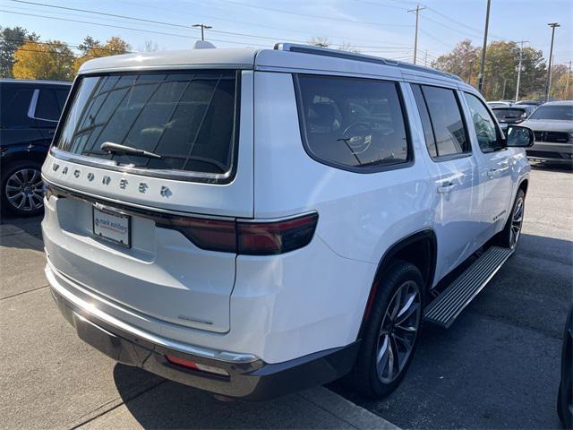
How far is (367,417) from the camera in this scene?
103 inches

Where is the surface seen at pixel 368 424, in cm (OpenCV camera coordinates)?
(46, 116, 256)

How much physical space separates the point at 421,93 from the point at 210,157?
6.15 feet

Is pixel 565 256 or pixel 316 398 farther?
pixel 565 256

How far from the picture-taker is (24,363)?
124 inches

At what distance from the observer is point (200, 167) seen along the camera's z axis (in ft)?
6.64

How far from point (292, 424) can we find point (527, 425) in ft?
4.41

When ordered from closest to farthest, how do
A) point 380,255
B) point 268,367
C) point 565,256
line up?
point 268,367 < point 380,255 < point 565,256

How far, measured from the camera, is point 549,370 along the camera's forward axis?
319cm

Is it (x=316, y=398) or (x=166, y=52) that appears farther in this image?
(x=316, y=398)

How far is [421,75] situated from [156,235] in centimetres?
227

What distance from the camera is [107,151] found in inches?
95.0

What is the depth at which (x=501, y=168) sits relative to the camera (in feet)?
15.2

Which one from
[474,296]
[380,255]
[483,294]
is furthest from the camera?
[483,294]

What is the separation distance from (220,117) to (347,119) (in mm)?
785

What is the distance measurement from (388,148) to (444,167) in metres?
0.72

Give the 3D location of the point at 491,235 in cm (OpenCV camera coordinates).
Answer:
(213, 21, 480)

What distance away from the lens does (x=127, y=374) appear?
9.83 ft

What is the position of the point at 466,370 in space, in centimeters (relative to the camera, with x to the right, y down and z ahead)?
(123, 107, 317)

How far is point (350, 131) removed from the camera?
8.21 ft

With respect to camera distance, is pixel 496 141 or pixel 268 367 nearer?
pixel 268 367

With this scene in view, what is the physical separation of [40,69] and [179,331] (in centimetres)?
7193

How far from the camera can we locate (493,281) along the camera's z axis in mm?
4809
